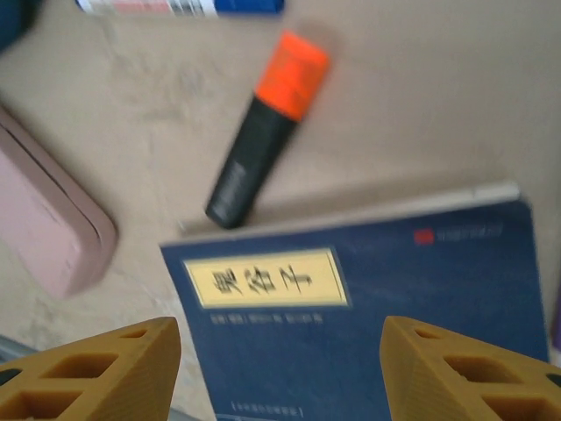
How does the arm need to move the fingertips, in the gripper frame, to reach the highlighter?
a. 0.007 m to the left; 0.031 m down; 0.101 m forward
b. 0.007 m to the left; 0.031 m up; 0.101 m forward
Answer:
b
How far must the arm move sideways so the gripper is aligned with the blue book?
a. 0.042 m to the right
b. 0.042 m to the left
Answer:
a
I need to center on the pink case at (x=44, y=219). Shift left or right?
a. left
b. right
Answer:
a
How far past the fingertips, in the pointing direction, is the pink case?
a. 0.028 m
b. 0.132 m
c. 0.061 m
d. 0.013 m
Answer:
b
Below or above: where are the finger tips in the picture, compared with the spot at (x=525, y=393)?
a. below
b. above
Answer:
b
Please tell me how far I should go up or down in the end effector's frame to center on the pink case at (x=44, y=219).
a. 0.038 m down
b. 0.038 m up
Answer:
a
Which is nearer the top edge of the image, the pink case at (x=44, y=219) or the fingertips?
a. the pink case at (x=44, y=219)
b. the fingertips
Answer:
a
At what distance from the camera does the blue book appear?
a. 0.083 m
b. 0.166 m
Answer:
b
